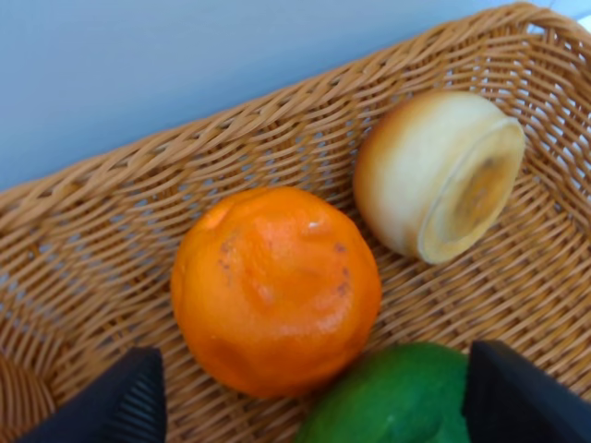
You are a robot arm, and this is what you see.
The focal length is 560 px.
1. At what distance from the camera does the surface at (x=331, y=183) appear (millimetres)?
241mm
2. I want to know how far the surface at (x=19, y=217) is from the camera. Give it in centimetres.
18.0cm
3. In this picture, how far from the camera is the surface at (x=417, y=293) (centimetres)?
23.6cm
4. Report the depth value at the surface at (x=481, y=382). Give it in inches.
4.5in
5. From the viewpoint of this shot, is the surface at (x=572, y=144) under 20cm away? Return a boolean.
False
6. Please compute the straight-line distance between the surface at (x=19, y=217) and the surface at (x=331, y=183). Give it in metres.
0.120m
